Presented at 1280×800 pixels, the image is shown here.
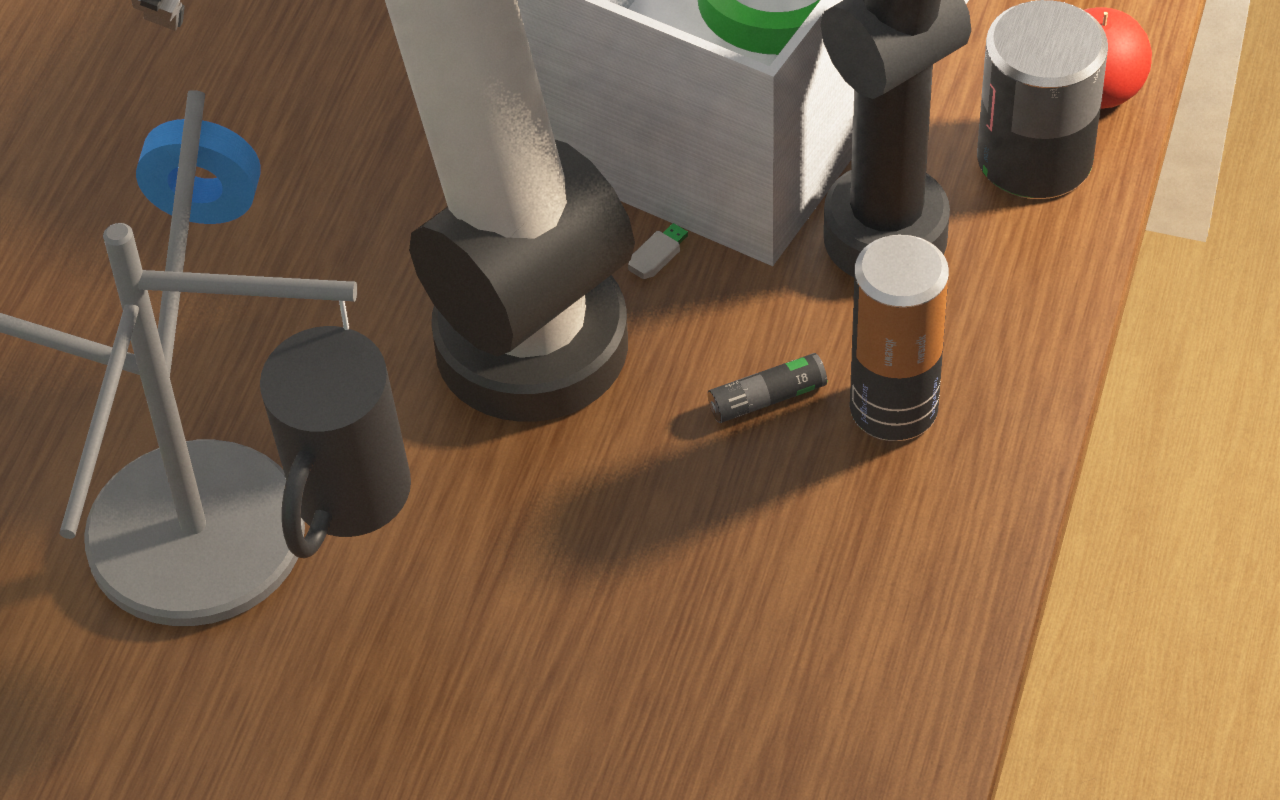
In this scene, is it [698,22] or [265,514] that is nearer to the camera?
[265,514]

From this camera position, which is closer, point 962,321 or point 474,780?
point 474,780

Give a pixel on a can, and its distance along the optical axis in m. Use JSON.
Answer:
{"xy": [1041, 98], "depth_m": 1.825}

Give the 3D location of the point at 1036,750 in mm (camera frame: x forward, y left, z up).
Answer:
(2448, -323, -285)

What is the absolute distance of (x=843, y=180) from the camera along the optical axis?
73.64 inches

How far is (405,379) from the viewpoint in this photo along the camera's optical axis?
183.0 cm

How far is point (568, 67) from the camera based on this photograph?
6.039 ft

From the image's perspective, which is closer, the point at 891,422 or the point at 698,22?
the point at 891,422

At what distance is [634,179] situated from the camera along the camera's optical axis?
1888 millimetres

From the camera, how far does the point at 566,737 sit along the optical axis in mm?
1671

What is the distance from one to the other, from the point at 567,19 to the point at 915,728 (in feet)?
1.56

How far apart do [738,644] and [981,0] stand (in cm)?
53.7

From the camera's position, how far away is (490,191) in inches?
66.66

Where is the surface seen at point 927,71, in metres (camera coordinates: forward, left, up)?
(1.747, -0.167, 0.191)

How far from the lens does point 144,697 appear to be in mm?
1696

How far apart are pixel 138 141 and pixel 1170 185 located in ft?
3.66

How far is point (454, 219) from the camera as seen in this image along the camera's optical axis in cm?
172.4

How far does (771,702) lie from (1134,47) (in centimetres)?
51.3

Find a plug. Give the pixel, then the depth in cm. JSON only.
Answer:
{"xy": [657, 251], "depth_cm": 187.5}
